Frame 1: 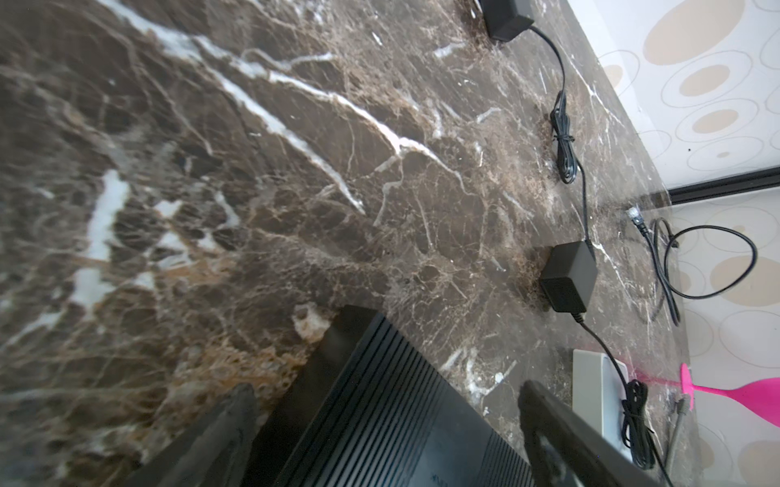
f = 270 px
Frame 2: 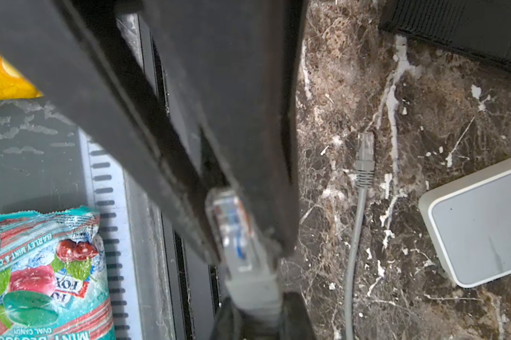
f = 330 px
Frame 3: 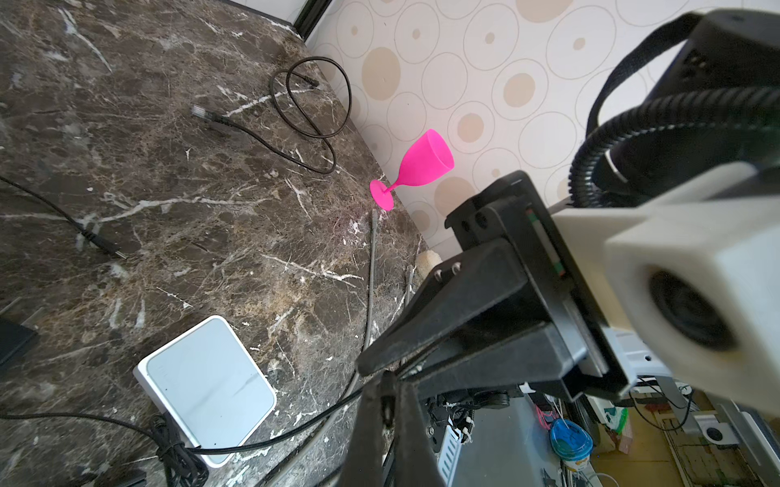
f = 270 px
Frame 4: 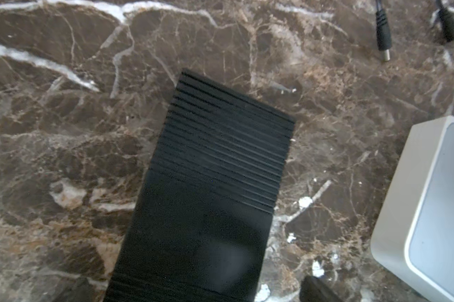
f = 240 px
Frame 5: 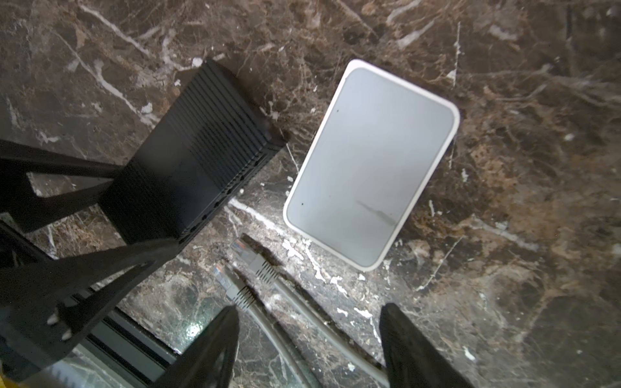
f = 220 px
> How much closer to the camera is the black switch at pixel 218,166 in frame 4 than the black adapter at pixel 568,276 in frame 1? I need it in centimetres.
9.7 cm
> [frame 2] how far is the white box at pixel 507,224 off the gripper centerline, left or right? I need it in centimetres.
right 18.8 cm
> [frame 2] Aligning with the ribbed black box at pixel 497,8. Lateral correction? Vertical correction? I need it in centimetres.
right 17.5 cm / up 4.8 cm
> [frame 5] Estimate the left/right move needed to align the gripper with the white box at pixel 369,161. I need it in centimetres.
right 3.7 cm
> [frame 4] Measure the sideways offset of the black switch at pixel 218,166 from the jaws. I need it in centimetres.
right 1.3 cm
